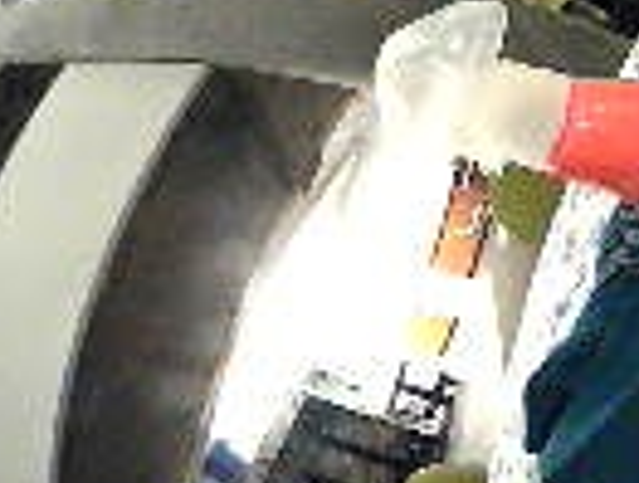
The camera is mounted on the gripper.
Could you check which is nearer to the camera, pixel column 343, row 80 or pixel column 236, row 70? pixel column 343, row 80
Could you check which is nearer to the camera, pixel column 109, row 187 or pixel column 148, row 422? pixel column 109, row 187
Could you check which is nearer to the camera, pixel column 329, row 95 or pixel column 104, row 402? pixel column 104, row 402
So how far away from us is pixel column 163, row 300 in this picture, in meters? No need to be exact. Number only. 2.3
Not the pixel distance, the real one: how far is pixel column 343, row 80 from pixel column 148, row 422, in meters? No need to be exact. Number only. 2.6
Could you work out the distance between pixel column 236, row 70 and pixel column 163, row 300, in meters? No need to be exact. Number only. 1.5
